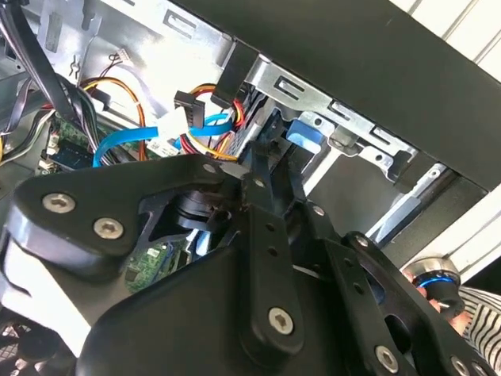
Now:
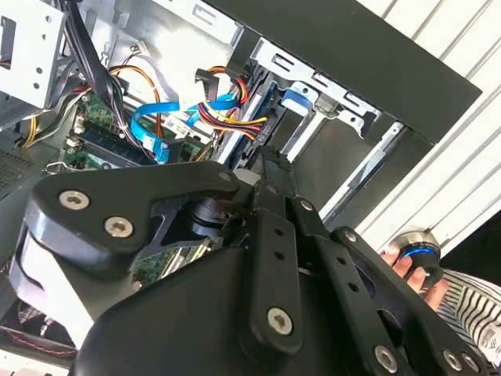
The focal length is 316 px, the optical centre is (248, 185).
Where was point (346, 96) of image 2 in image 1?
[373, 131]
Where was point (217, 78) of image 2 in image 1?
[202, 103]
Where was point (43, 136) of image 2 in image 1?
[13, 156]
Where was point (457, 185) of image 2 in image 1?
[482, 208]
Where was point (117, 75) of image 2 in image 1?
[95, 88]
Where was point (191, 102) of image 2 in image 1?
[172, 133]
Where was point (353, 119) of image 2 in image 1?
[379, 157]
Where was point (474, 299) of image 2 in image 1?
[490, 318]
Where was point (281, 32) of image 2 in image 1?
[287, 48]
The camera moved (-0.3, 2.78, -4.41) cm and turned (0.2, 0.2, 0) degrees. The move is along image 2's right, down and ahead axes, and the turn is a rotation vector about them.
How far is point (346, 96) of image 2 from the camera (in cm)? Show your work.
In image 1: (373, 131)
Lens distortion: small
Corrected for the turn = (373, 131) rotated by (-0.2, -0.2, 0) degrees = (372, 132)
Shift in y = 132 - 96 = 36 px
Pixels from centre = 132 - 185 = -53 px
Depth = (focal length * move down - pixels from centre * move ahead) / shift = (316 * 2.78 - (-53) * (-4.41)) / 36 = (878.48 - 233.73) / 36 = 644.75 / 36 = 17.9 cm
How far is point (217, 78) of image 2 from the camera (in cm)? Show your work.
In image 1: (202, 103)
Lens distortion: small
Corrected for the turn = (202, 103) rotated by (-0.2, -0.2, 0) degrees = (201, 104)
Shift in y = 104 - 78 = 26 px
Pixels from centre = 104 - 185 = -81 px
Depth = (focal length * move down - pixels from centre * move ahead) / shift = (316 * 2.78 - (-81) * (-4.41)) / 26 = (878.48 - 357.21) / 26 = 521.27 / 26 = 20.0 cm
